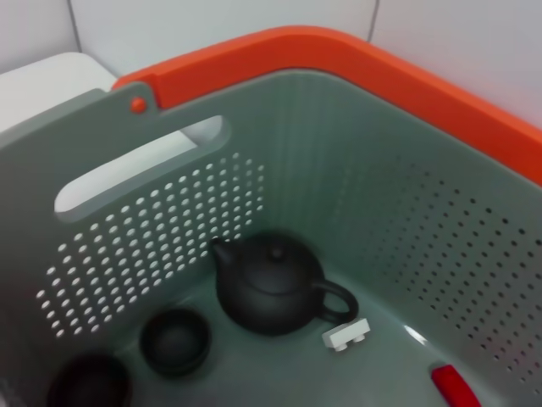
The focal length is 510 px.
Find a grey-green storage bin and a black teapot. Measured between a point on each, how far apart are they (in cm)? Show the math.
Grey-green storage bin: at (345, 148), depth ≈ 34.4 cm
Black teapot: at (272, 284), depth ≈ 35.7 cm
Offset in the image plane ≈ 10.5 cm
Depth offset = 35.7 - 34.4 = 1.3 cm
Distance = √(offset in the image plane² + depth offset²) = √(10.5² + 1.3²) = 10.6 cm
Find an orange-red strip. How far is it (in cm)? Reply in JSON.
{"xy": [192, 75], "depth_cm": 28.3}
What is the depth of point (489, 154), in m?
0.282
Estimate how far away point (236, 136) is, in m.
0.331
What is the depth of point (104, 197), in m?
0.296
